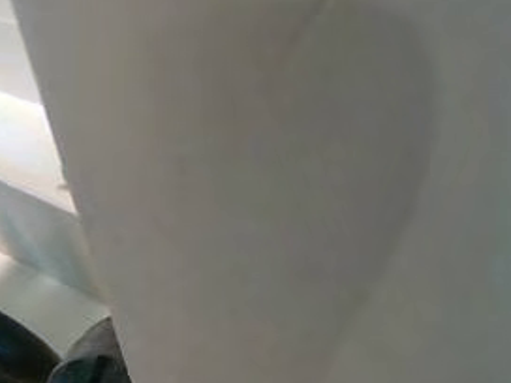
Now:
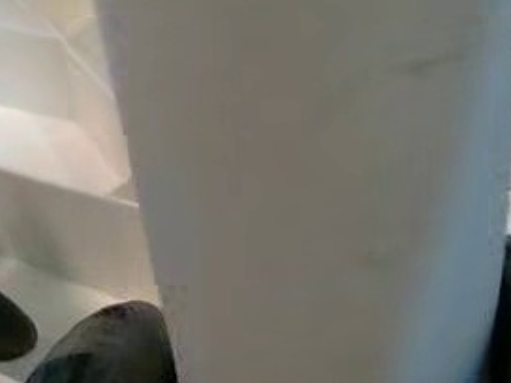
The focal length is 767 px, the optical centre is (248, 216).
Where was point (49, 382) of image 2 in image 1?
on the gripper
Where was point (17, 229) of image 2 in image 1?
[60, 246]
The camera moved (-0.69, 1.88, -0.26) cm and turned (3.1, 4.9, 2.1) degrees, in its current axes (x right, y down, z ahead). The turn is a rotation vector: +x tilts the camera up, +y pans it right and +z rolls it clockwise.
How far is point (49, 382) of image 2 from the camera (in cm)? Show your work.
Same point in image 1: it moves with the camera, so can't triangulate
Estimated depth: about 7.1 cm
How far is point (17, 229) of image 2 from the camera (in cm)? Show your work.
Same point in image 1: (60, 246)
Lens distortion: small
Without the rotation = (60, 246) rotated by (-3.1, -4.9, -2.1) degrees = (-10, 297)
Parallax in y = 297 - 229 = 68 px
Pixels from centre = 297 - 216 = 81 px
Depth = (focal length * move down - pixels from centre * move ahead) / parallax = (767 * 1.88 - 81 * (-0.26)) / 68 = (1441.96 - (-21.06)) / 68 = 1463.02 / 68 = 21.5 cm
